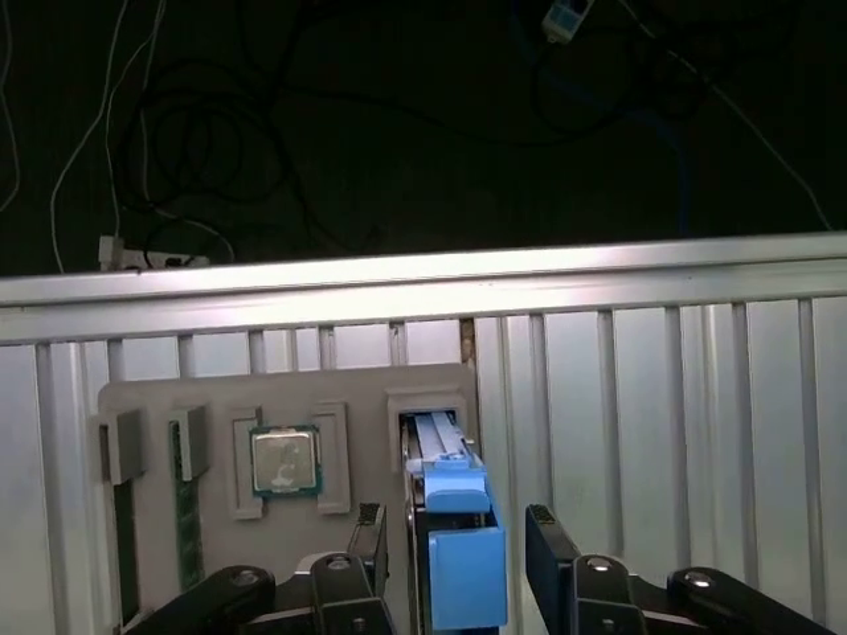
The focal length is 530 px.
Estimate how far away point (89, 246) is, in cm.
110.8
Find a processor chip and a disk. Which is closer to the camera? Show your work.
Processor chip: at (285, 462), depth ≈ 27.5 cm
Disk: at (450, 491), depth ≈ 14.6 cm
Compare the depths: 14.6 < 27.5
Answer: disk
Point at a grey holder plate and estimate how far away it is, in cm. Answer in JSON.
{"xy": [159, 396], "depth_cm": 28.4}
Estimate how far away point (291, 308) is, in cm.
29.5
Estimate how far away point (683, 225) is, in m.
1.145
